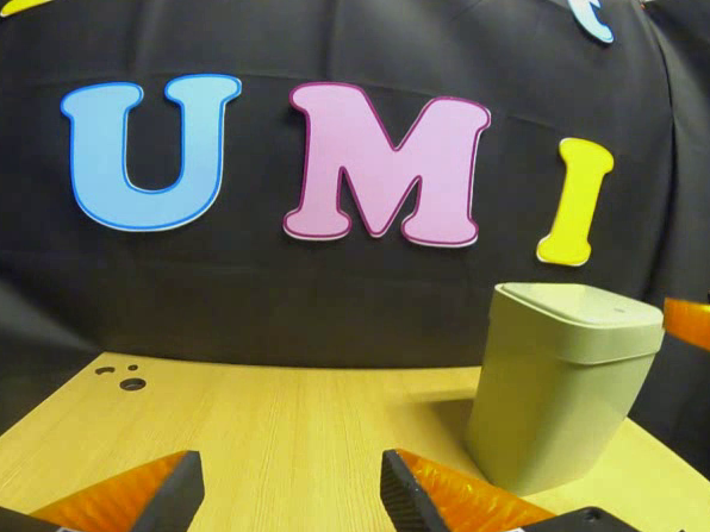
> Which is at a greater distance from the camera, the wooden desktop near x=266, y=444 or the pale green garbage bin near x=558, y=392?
wooden desktop
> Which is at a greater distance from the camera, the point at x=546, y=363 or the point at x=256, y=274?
point at x=256, y=274
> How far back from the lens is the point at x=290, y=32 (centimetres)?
55.9
